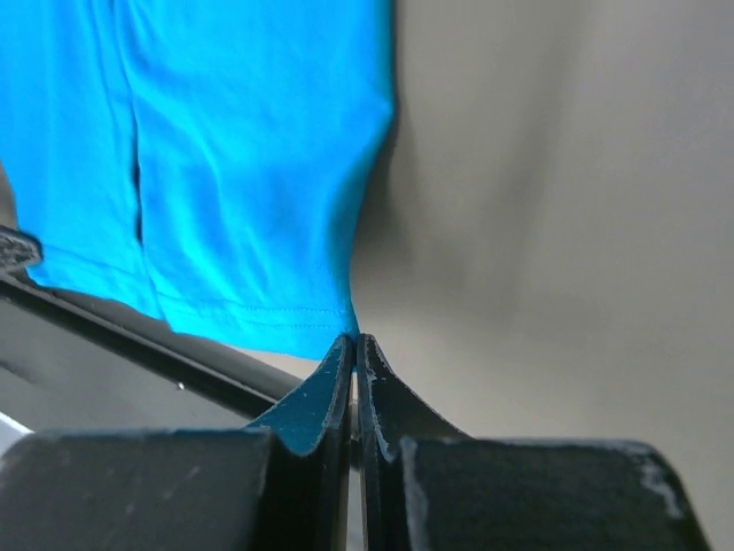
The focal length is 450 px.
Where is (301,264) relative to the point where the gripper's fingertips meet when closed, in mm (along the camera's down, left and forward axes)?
(-26, 21, 22)

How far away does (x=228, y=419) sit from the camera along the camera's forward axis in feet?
0.833

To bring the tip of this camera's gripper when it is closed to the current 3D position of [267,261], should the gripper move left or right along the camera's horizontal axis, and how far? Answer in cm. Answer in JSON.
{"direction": "left", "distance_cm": 3.5}

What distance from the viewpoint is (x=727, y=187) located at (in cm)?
12.5

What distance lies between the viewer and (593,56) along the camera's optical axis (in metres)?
0.126

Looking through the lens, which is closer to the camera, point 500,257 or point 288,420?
point 288,420

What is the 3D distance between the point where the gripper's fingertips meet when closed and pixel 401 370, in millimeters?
54

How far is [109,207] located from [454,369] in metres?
0.182

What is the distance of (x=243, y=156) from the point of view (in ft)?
0.571

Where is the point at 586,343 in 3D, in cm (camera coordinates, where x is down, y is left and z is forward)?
(2.3, -7.8, 15.8)

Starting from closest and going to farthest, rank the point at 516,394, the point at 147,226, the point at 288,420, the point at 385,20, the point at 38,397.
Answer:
the point at 288,420 → the point at 385,20 → the point at 516,394 → the point at 147,226 → the point at 38,397

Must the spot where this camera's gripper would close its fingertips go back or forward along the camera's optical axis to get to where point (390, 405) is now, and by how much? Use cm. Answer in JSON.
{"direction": "back", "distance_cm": 6.2}

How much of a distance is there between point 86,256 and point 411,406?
22.6 cm

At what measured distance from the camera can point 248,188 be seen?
0.575 feet

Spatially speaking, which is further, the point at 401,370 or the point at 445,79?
the point at 401,370

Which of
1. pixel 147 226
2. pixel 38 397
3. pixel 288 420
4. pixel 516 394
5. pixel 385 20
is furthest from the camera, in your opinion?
pixel 38 397

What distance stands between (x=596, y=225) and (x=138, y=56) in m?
0.186

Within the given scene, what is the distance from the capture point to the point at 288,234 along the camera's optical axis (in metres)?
0.171

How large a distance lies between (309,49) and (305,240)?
0.214 feet

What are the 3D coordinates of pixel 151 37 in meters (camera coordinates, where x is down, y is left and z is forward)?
(-0.096, 0.085, 0.176)

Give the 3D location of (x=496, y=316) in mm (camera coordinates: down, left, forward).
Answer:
(14, -48, 168)

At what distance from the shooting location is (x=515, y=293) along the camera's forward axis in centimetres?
16.1

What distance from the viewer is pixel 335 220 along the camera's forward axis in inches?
6.46

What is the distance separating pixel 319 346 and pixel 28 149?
0.624 feet

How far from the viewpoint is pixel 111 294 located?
0.807 feet

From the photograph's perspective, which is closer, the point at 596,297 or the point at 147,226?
the point at 596,297
